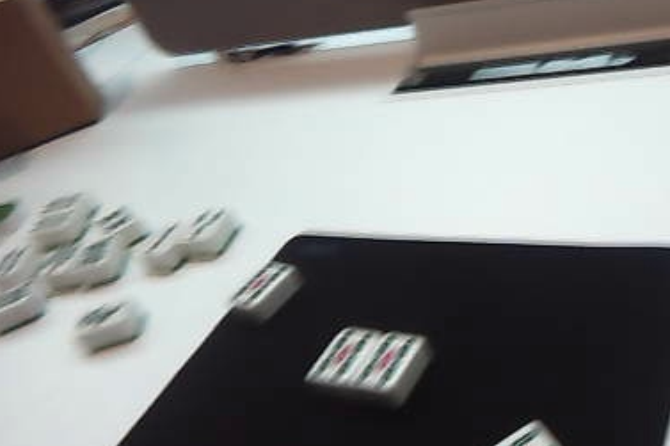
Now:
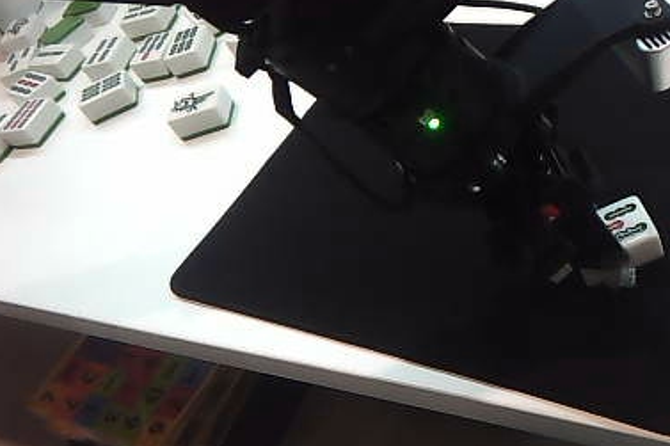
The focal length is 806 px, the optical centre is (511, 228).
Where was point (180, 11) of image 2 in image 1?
[93, 221]
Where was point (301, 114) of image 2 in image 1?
[214, 324]
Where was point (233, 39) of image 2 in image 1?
[148, 251]
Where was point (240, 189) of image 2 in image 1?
[149, 405]
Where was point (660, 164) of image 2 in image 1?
[564, 375]
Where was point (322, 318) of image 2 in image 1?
out of view
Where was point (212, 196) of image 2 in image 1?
[118, 413]
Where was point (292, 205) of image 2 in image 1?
[203, 422]
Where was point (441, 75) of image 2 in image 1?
moved
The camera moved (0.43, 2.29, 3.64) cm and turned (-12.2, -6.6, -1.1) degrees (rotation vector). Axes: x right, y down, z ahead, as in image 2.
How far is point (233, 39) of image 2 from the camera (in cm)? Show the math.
Same point in image 1: (148, 251)
Lens distortion: small
With the camera's turn undone = (148, 251) rotated by (12.2, 6.6, 1.1) degrees = (251, 74)
Disparity in y = 74 − 39 = 35 px
Pixels from centre = 74 − 228 = -154 px
Depth = (focal length × move down − pixels from centre × move ahead) / disparity = (806 × 2.29 − (-154) × 3.64) / 35 = (1845.74 − (-560.56)) / 35 = 2406.3 / 35 = 68.8 cm
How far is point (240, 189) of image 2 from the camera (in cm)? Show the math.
Same point in image 1: (149, 405)
Lens distortion: small
With the camera's turn undone = (149, 405) rotated by (12.2, 6.6, 1.1) degrees = (261, 221)
Disparity in y = 221 − 189 = 32 px
Pixels from centre = 221 − 228 = -7 px
Depth = (focal length × move down − pixels from centre × move ahead) / disparity = (806 × 2.29 − (-7) × 3.64) / 32 = (1845.74 − (-25.48)) / 32 = 1871.22 / 32 = 58.5 cm
